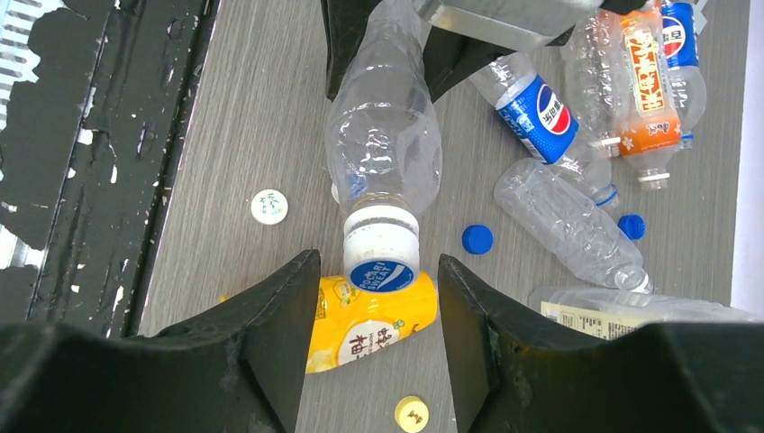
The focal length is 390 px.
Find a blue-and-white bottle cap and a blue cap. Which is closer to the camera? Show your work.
Blue-and-white bottle cap: at (380, 257), depth ≈ 14.0 cm
Blue cap: at (476, 236), depth ≈ 38.9 cm
Compare the depths: 14.0 < 38.9
Answer: blue-and-white bottle cap
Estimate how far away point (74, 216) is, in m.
0.29
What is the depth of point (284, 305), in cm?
9.7
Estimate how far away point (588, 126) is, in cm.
42.3
